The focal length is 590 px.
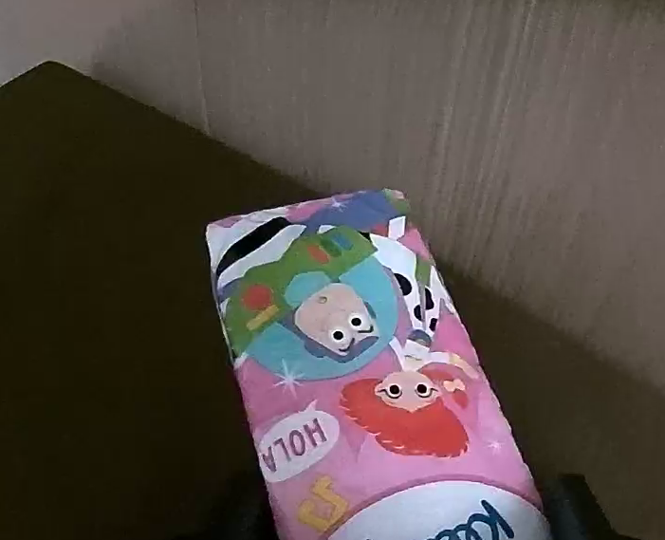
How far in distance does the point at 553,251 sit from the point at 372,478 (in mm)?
89

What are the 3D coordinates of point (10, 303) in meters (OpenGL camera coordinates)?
(-0.110, -0.008, -0.176)

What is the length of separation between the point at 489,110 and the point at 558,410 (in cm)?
8.7

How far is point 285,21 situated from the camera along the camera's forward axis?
17.4cm

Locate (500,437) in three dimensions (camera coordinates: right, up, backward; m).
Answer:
(0.034, -0.035, -0.113)

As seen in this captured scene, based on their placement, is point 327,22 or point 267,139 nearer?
point 327,22

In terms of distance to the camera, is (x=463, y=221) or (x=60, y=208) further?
(x=60, y=208)

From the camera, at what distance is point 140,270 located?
0.611 ft

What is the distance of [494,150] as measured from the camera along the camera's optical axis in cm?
15.2

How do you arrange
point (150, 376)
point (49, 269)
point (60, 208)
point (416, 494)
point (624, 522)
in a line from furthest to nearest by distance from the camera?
point (60, 208)
point (49, 269)
point (150, 376)
point (624, 522)
point (416, 494)

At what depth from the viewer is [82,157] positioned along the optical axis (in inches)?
8.92

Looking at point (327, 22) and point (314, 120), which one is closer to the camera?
point (327, 22)

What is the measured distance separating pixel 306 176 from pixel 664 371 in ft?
0.455

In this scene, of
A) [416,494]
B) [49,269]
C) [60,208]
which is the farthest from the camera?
[60,208]

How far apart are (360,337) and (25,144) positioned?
0.196m

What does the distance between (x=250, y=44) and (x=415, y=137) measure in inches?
2.73

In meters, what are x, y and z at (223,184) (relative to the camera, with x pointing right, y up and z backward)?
(-0.041, 0.032, -0.215)

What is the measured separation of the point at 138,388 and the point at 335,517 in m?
0.080

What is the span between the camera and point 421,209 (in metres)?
0.184

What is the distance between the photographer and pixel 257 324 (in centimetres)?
13.3

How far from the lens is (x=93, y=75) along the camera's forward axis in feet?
0.907

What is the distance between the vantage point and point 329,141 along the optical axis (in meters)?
0.192

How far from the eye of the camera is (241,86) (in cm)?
20.6
